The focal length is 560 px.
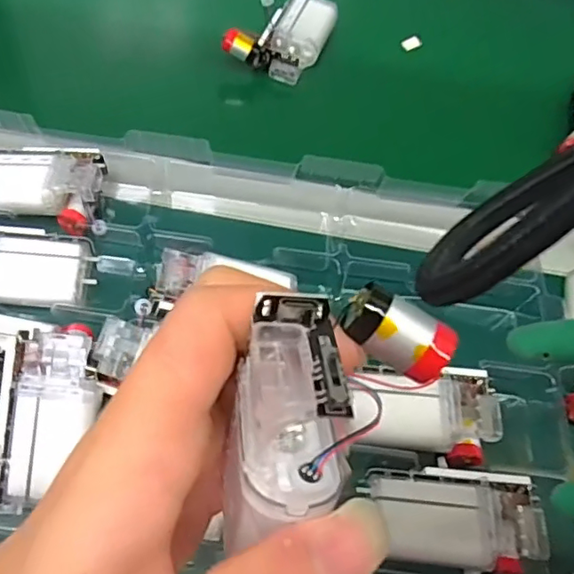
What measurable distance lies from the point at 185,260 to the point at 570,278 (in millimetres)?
240

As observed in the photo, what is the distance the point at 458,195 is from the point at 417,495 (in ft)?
0.660

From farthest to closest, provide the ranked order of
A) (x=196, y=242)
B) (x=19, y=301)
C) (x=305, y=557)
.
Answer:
(x=196, y=242), (x=19, y=301), (x=305, y=557)

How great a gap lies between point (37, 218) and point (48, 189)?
0.021m

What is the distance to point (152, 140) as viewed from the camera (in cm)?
36.0

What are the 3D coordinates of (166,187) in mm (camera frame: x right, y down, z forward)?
(-78, -64, 357)

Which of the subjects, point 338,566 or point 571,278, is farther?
point 571,278

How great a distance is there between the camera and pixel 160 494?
115 millimetres

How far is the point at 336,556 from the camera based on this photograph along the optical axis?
111 mm

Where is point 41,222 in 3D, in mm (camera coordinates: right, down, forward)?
(-149, -39, 327)

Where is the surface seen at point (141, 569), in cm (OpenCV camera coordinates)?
(-3.1, 6.1, 11.5)

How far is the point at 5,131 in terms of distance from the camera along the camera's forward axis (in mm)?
349

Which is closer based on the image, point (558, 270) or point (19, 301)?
point (19, 301)

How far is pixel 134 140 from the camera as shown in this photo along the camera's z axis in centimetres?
36.0

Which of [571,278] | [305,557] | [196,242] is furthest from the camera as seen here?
[571,278]

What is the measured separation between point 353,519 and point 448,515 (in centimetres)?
17.4

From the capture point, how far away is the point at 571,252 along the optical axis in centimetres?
39.1

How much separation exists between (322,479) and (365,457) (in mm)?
176

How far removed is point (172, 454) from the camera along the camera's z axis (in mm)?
117

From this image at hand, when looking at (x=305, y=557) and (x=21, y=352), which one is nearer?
(x=305, y=557)

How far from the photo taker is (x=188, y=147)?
366 mm

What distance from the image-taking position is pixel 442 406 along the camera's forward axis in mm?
294

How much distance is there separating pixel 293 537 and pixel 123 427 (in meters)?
0.043
